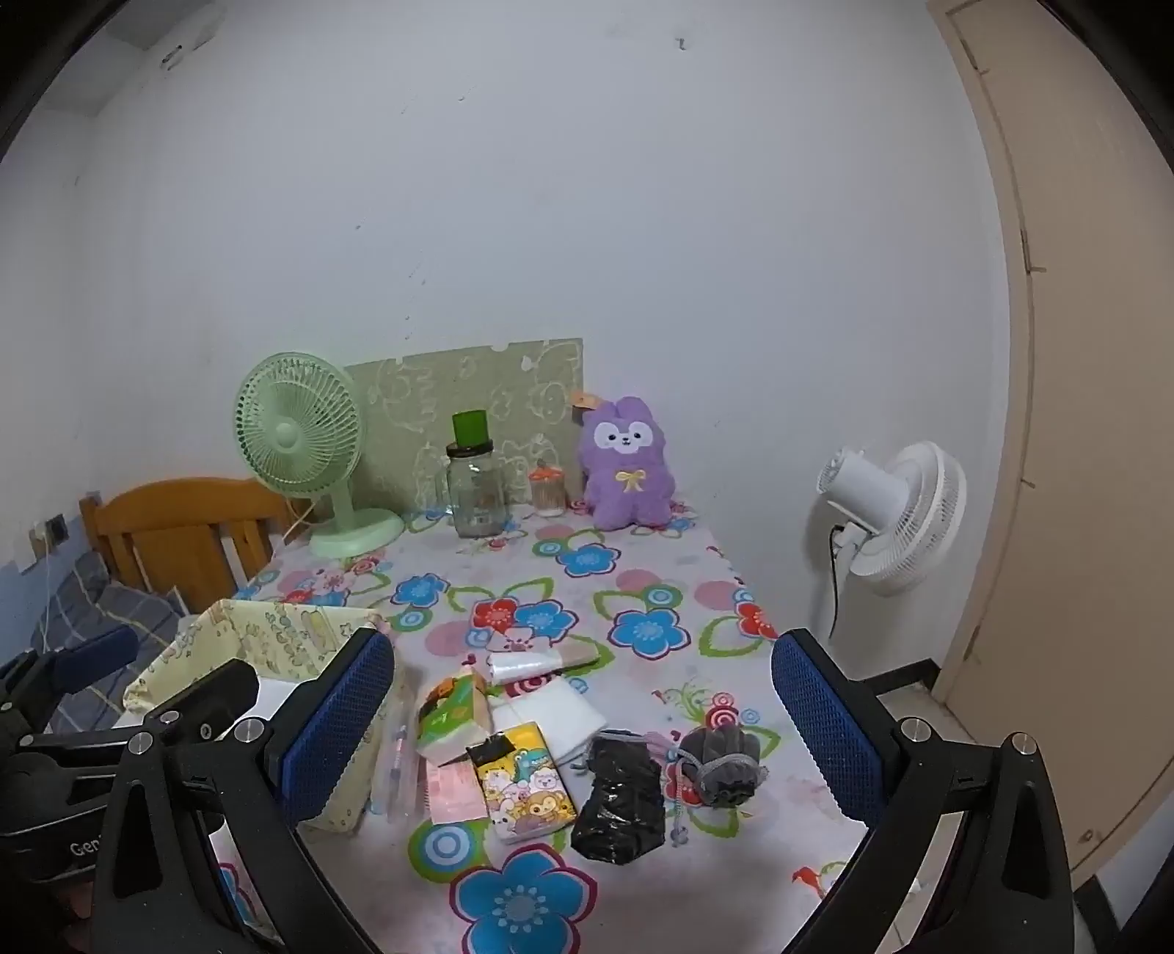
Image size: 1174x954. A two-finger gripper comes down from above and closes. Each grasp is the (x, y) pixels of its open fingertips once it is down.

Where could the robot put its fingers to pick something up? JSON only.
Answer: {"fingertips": [[683, 794], [763, 750]]}

